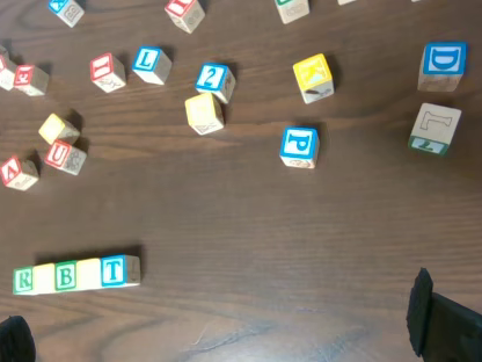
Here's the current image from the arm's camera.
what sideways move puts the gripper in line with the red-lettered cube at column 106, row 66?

129 millimeters left

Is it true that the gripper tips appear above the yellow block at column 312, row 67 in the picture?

no

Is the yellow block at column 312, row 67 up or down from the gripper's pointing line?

up

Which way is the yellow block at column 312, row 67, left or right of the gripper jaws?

right

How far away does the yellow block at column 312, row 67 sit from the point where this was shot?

354 millimeters

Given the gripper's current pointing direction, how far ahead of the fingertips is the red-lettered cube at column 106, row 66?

397 millimeters

